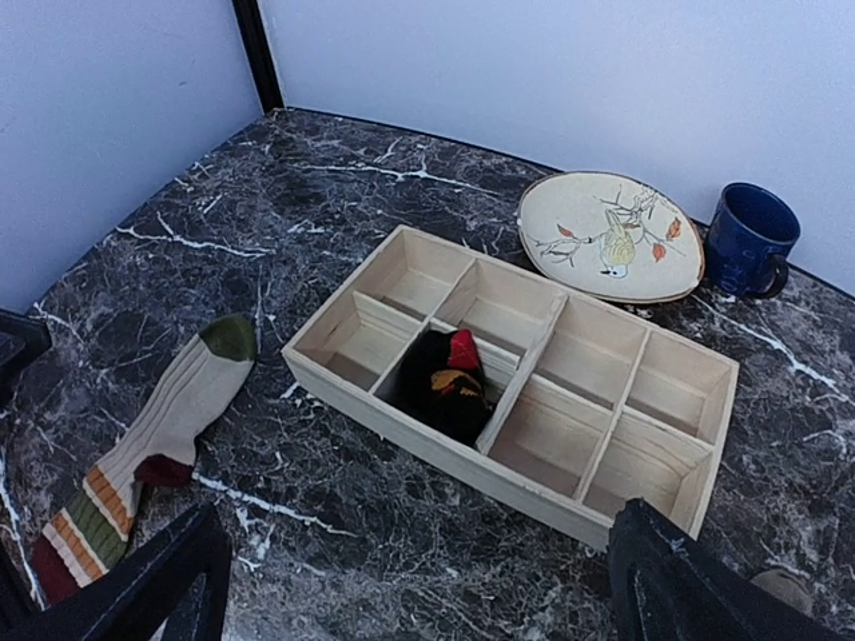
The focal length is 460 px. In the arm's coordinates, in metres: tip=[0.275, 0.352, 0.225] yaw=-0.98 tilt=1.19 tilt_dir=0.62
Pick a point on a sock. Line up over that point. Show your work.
Sock: pixel (82, 544)
Going straight down, the gripper lands at: (440, 626)
Offset right in the image: about -0.294 m
Offset up in the image: about 0.027 m
Image right, in the arm's axes = (cos(yaw), sin(yaw)) = (cos(-0.98), sin(-0.98)) = (0.557, -0.830)
Image up, in the arm's axes = (-sin(yaw), cos(yaw)) = (0.830, 0.557)
Move = offset right * image right + offset up * image up = -0.294 * (0.557, -0.830) + 0.027 * (0.830, 0.557) = (-0.141, 0.259) m
New position = tip + move = (0.275, 0.352) + (-0.141, 0.259) = (0.134, 0.611) m
Length of the move = sqrt((-0.141)^2 + 0.259^2) = 0.295 m
Lined up to begin with (within 0.02 m)? 0.295 >= 0.02, so no
